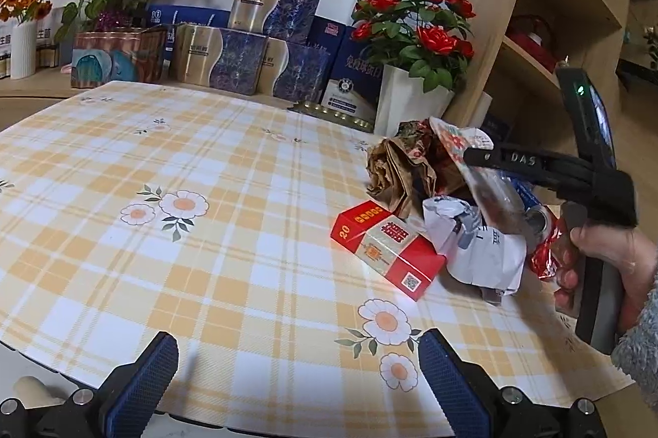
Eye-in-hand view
How long would the red cigarette box at pixel (386, 246) be if I held it up to a ruler (inches)?
=> 3.4
what depth is the yellow checked cloth at pixel (149, 212) at
(Unit: inches)
=> 8.2
